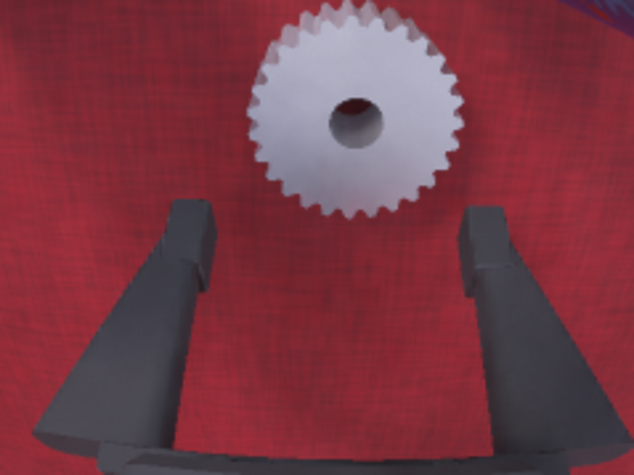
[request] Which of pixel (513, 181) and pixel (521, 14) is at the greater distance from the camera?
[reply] Probably pixel (513, 181).
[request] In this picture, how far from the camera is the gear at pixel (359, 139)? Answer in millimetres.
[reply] Somewhere near 133mm.
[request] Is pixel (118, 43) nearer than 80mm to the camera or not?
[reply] No.
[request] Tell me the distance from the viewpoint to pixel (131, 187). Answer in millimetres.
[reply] Depth: 158mm.
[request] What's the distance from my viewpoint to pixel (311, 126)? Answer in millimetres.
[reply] That's 126mm.
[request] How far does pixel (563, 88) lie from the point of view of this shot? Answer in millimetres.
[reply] Its depth is about 142mm.
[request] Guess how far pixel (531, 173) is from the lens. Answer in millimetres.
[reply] About 156mm.
